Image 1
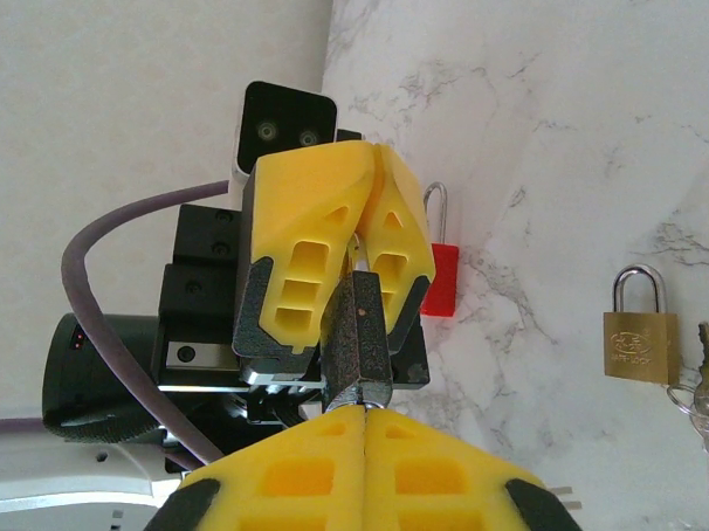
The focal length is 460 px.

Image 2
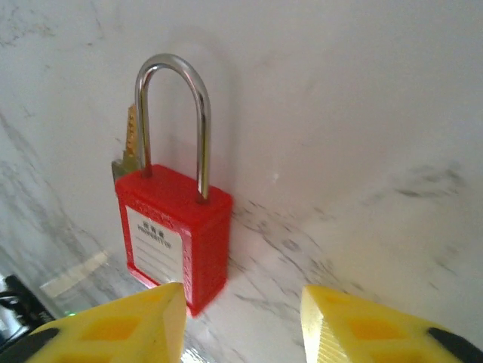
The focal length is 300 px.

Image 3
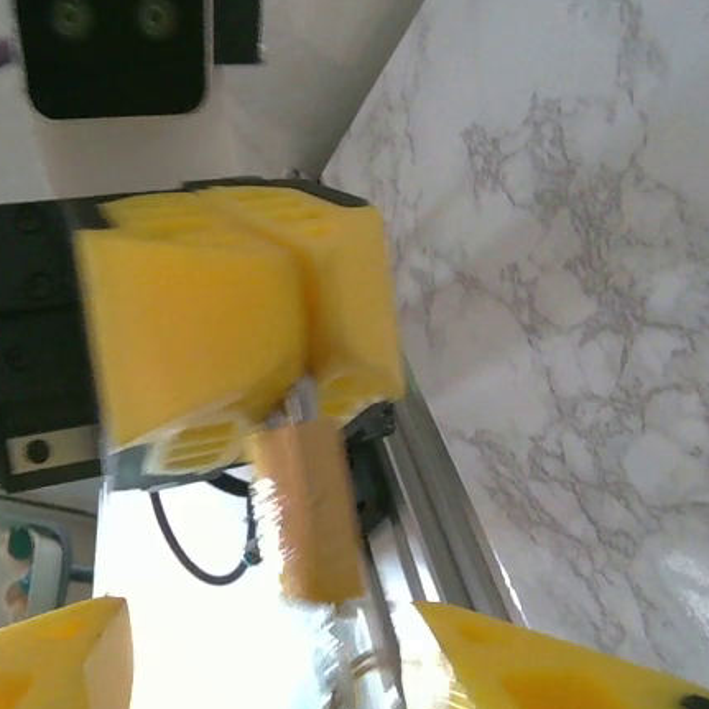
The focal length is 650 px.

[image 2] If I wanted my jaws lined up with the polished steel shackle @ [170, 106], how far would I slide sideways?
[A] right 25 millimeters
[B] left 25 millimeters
[B] left 25 millimeters
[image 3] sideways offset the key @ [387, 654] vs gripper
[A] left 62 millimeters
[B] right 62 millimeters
[B] right 62 millimeters
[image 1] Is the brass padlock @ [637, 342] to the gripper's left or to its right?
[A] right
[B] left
[A] right
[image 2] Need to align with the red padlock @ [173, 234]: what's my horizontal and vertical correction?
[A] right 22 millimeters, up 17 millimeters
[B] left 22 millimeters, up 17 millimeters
[B] left 22 millimeters, up 17 millimeters
